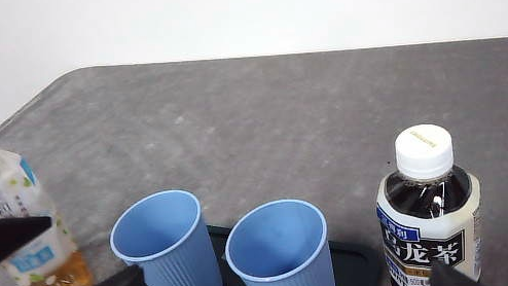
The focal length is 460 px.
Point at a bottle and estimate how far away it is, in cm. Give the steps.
Position in the image: (428, 203)
Edge pixels: (385, 248), (480, 246)
Size in the image = √((480 - 385)² + (248 - 246)²) = 95 px
Real size ≈ 5.5 cm
Depth = focal length · real size / size in the image = 460 · 5.5 / 95 = 26.6 cm
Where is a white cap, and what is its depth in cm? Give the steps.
Position in the image: (424, 147)
Edge pixels: (396, 152), (451, 152)
Size in the image = 451 - 396 = 55 px
Real size ≈ 2.9 cm
Depth = focal length · real size / size in the image = 460 · 2.9 / 55 = 24.3 cm
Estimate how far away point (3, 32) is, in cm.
100.7
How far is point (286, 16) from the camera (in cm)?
78.4
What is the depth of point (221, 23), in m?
0.83
